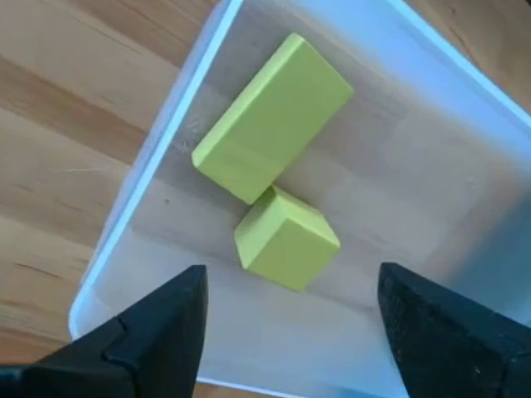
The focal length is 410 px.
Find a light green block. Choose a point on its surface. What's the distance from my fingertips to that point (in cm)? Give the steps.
Where the fingertips would meet: pixel (297, 280), depth ~ 10.9 cm
Light green block: pixel (296, 92), depth ~ 14.7 cm
Forward = object depth - fingertip depth = 14.7 - 10.9 = 3.8 cm
Right of the fingertips ~ 0.3 cm
Down from the fingertips ~ -6.2 cm
Distance = sqrt(forward**2 + right**2 + down**2) = sqrt(3.8**2 + 0.3**2 + (-6.2)**2) = 7.3 cm
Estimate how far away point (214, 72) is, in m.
0.156
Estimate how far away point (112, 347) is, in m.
0.063
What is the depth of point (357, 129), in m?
0.182
